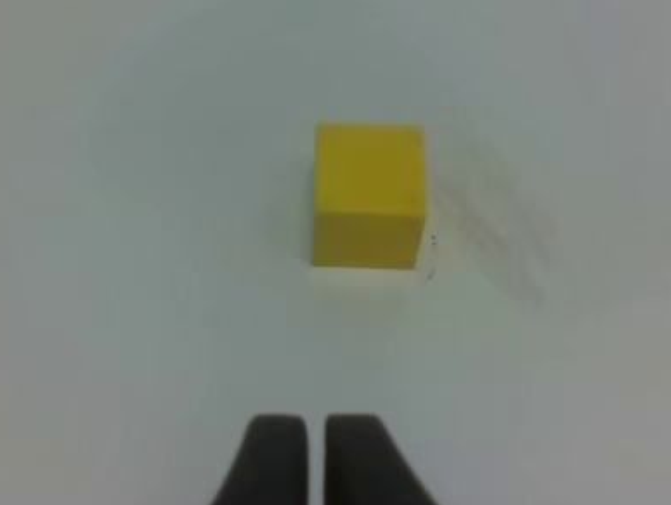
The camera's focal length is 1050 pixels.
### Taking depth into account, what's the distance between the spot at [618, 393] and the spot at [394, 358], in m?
0.081 metres

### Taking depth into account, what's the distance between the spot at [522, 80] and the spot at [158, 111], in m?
0.159 metres

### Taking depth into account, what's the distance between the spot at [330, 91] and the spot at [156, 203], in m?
0.092 metres

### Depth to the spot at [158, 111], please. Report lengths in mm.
435 millimetres

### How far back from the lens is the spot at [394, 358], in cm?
38.8 centimetres

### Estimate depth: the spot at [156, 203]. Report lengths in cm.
41.1 centimetres

